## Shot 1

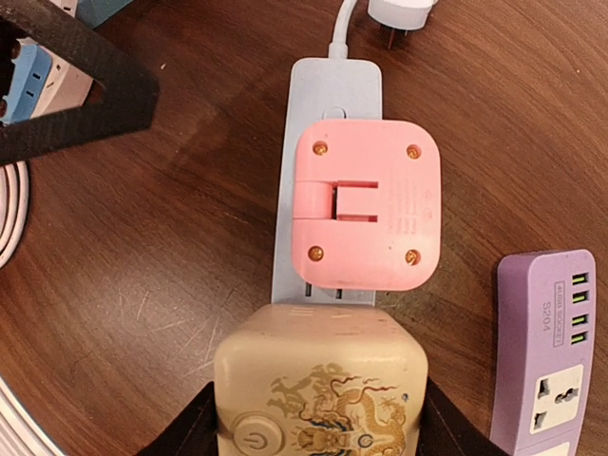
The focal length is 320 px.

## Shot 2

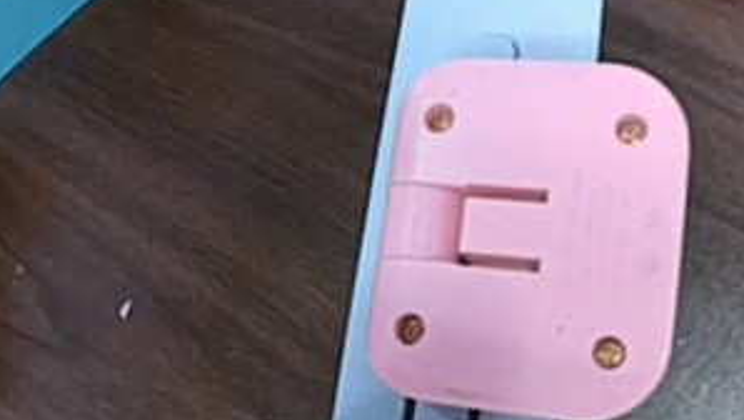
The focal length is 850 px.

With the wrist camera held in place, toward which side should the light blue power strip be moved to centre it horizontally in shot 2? Left.
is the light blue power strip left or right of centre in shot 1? Left.
